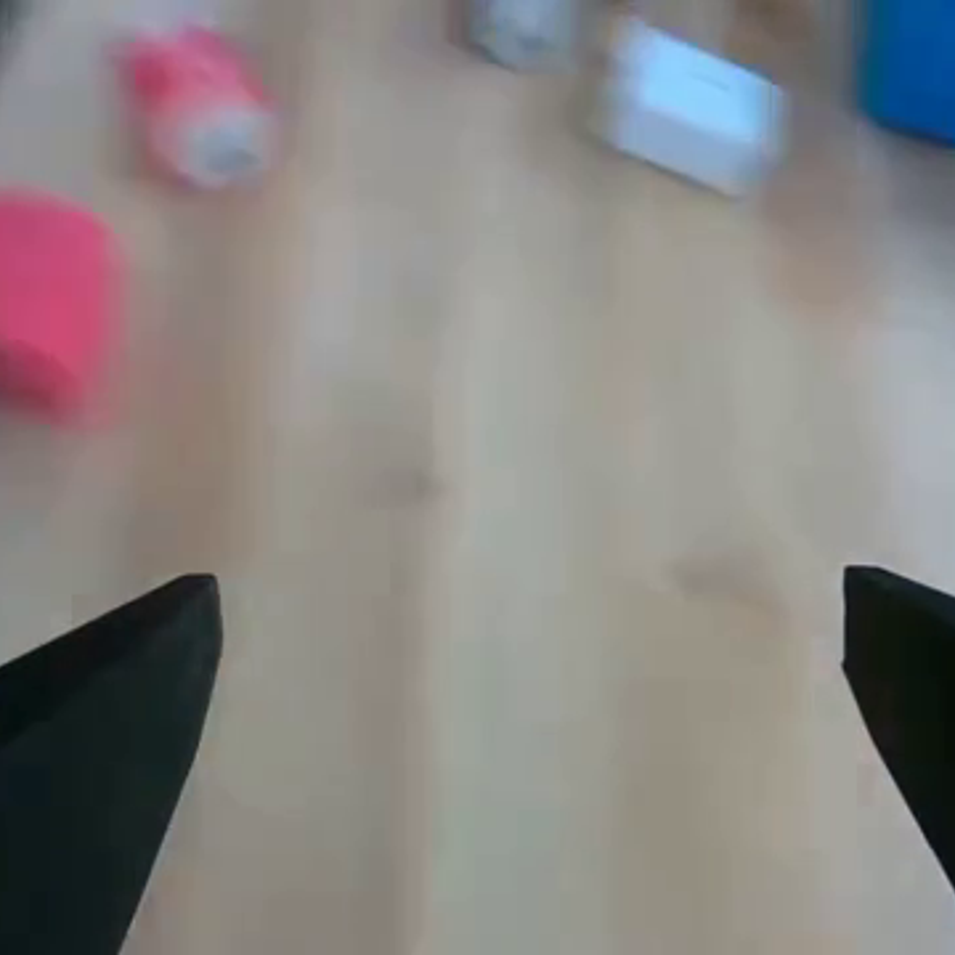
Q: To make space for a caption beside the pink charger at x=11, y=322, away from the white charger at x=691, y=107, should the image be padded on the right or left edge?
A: left
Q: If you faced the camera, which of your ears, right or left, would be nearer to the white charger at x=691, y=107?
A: left
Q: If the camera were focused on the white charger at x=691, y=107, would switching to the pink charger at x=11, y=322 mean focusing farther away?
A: no
